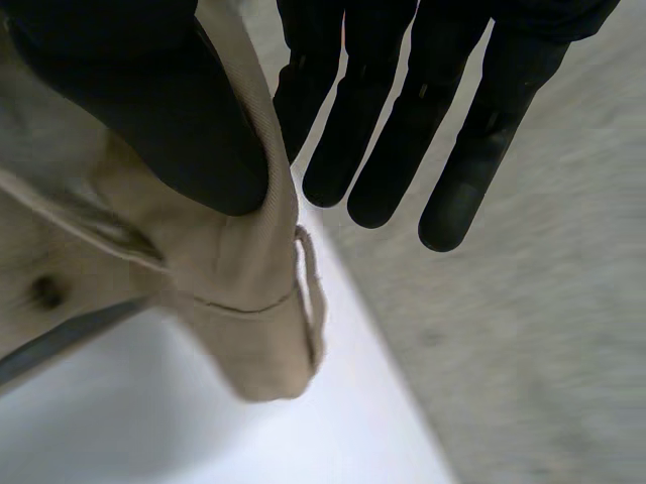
pixel x=619, y=271 or pixel x=452, y=315 nearer to camera
a. pixel x=619, y=271
b. pixel x=452, y=315
a.
pixel x=430, y=286 or pixel x=314, y=408 nearer to camera
a. pixel x=314, y=408
b. pixel x=430, y=286
a.
pixel x=338, y=224 or pixel x=615, y=433 nearer to camera
a. pixel x=615, y=433
b. pixel x=338, y=224
a.
Check whether the distance from the camera to pixel x=234, y=416 is below 20 in.
a. Yes
b. No
a.
Judging from the image, how far is pixel x=338, y=224 from pixel x=615, y=433?
a. 17.8 in
b. 27.0 in
c. 40.9 in
a.
Estimate how far pixel x=234, y=416 lies from pixel x=314, y=408 in the physical scene.
a. 1.9 in
b. 8.9 in
c. 4.1 in
c.
